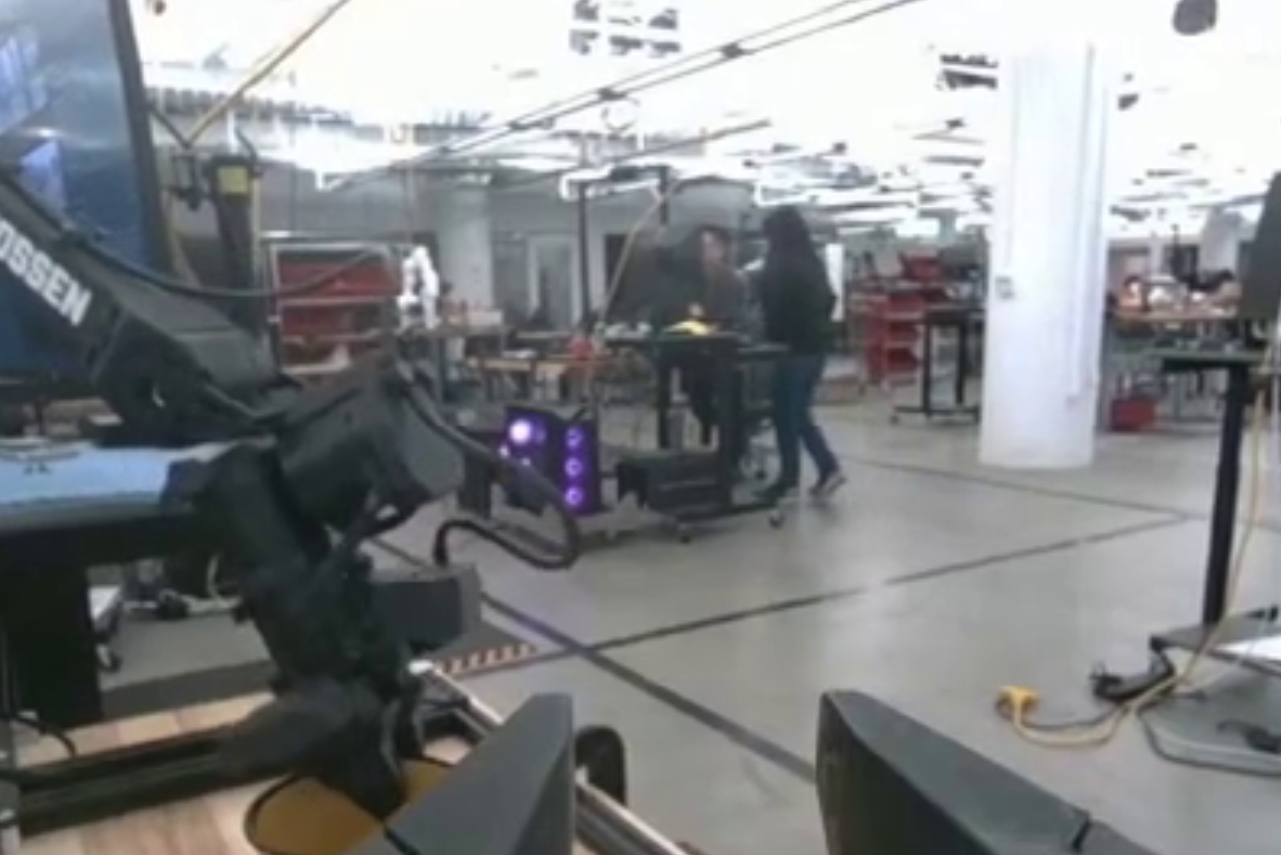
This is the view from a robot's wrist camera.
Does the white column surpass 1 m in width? No.
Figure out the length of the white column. Around 2.25 m.
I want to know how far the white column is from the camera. Around 5.73 m.
